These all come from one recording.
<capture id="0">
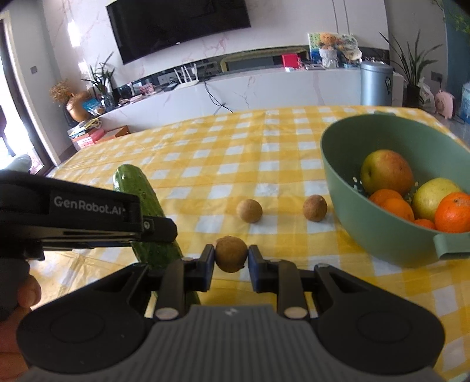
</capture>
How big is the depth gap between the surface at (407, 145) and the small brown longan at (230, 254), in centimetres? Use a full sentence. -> Depth-wise, the surface at (407, 145) exceeds the small brown longan at (230, 254) by 9 cm.
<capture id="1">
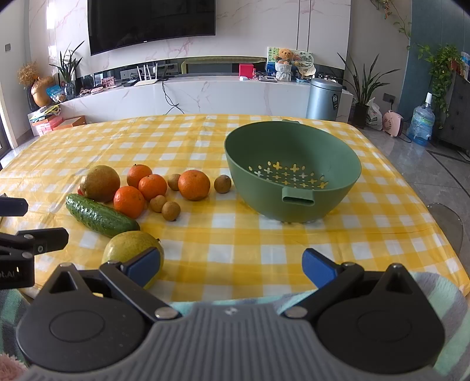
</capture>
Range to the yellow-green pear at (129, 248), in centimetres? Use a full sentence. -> Along the camera's viewing axis, the yellow-green pear at (129, 248) is 18 cm out.
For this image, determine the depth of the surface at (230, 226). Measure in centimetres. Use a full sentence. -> The surface at (230, 226) sits 28 cm from the camera.
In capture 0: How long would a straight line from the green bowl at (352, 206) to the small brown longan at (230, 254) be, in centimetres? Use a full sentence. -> Between the green bowl at (352, 206) and the small brown longan at (230, 254), the distance is 9 cm.
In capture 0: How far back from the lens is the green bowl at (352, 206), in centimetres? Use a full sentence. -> Judging by eye, the green bowl at (352, 206) is 14 cm from the camera.
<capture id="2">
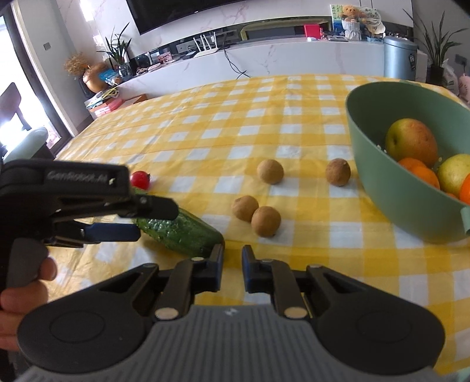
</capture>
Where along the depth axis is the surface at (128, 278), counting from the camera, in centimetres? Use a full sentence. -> Relative to the camera, the surface at (128, 278) sits at a depth of 8 cm.
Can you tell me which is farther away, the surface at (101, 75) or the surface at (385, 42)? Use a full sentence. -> In terms of distance to the camera, between the surface at (101, 75) and the surface at (385, 42) the larger belongs to the surface at (101, 75).
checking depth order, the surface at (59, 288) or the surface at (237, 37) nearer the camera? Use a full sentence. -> Of the surface at (59, 288) and the surface at (237, 37), the lower depth value goes to the surface at (59, 288).
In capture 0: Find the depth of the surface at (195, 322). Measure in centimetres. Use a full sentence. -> Looking through the camera, the surface at (195, 322) is about 5 cm away.
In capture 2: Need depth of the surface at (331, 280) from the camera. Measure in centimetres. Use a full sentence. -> The camera sees the surface at (331, 280) at a depth of 8 cm.
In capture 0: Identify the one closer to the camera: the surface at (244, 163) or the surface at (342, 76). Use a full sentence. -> Between the surface at (244, 163) and the surface at (342, 76), the one closer to the camera is the surface at (244, 163).
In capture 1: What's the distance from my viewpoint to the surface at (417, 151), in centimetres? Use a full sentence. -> The camera is separated from the surface at (417, 151) by 149 cm.
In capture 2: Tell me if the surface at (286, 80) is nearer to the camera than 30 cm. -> No
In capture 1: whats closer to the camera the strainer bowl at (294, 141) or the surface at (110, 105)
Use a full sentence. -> Comparing the strainer bowl at (294, 141) and the surface at (110, 105), the smaller distance from the camera belongs to the strainer bowl at (294, 141).
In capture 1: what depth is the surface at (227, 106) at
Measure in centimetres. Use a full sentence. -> The surface at (227, 106) appears at a camera distance of 169 cm.
